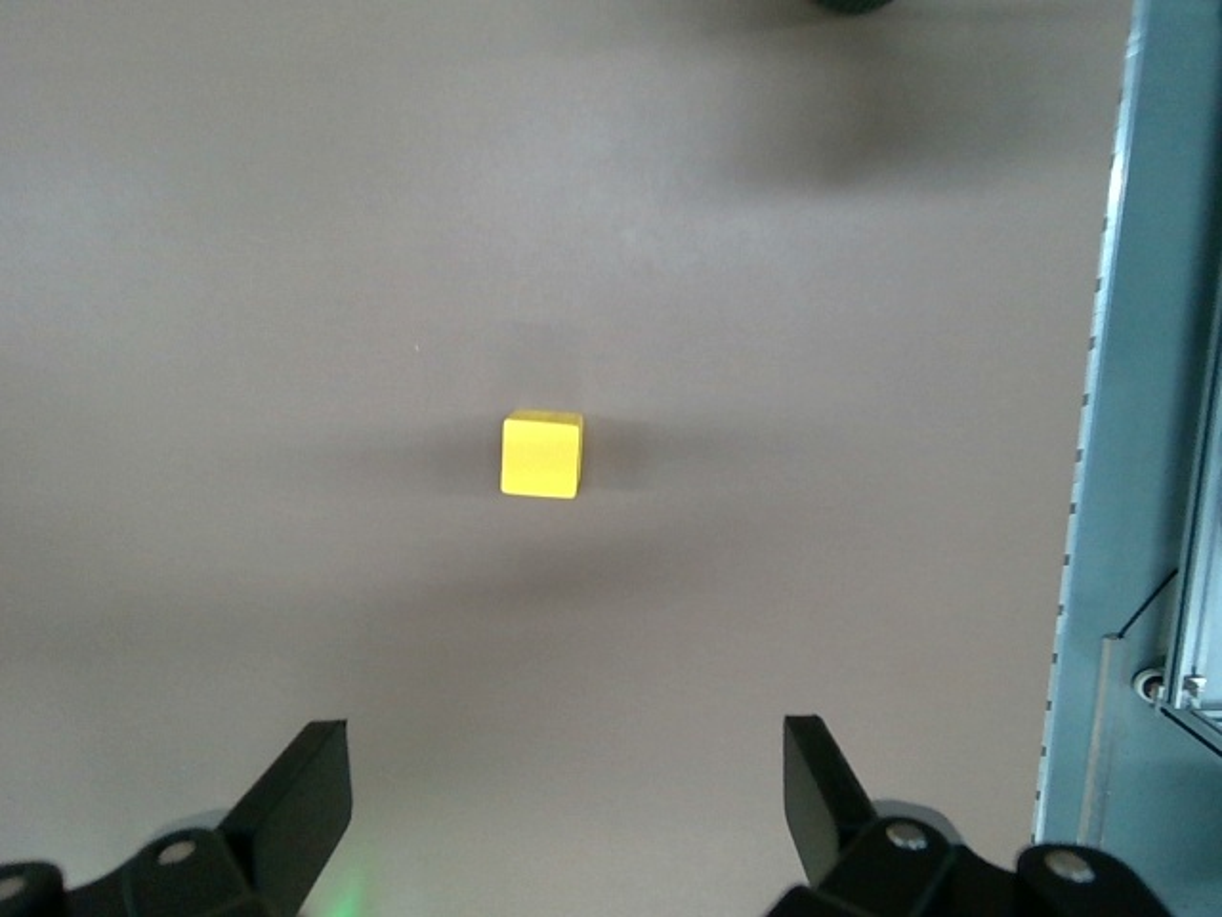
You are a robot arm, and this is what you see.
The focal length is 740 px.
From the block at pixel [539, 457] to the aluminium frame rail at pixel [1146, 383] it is forty-two centimetres.
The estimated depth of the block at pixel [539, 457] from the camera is forty-eight centimetres.
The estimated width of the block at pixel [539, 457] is five centimetres.
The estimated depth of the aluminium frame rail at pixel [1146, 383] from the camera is fifty-one centimetres.
